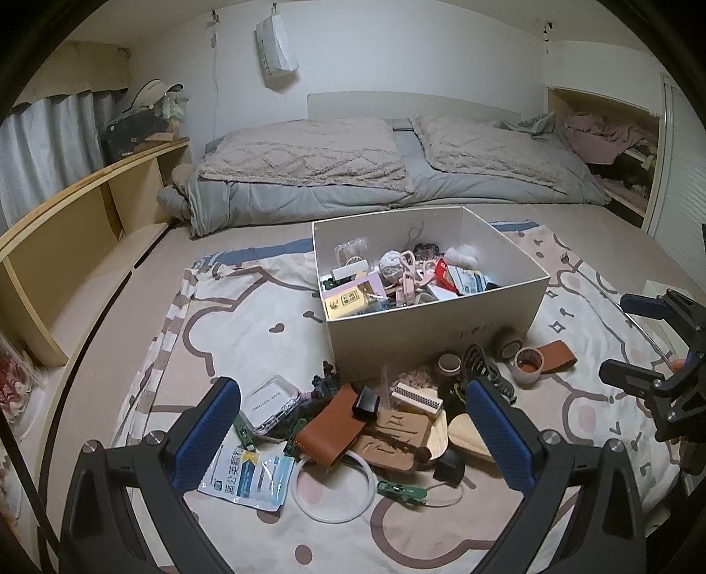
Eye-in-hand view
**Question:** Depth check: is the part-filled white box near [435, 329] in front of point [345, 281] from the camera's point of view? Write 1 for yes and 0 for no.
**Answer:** 1

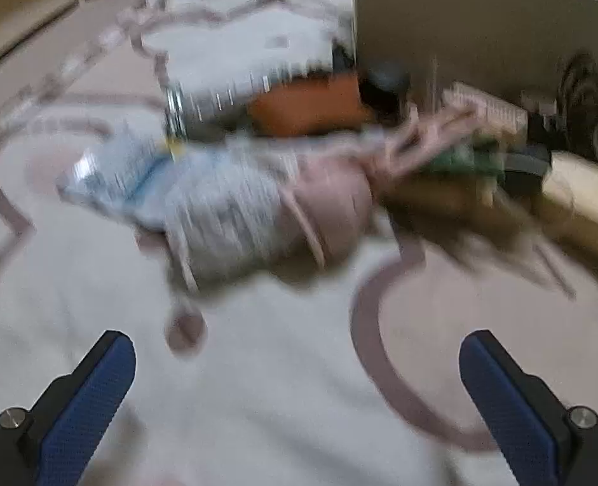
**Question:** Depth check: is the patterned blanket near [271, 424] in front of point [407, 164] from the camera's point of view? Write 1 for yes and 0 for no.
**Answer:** 1

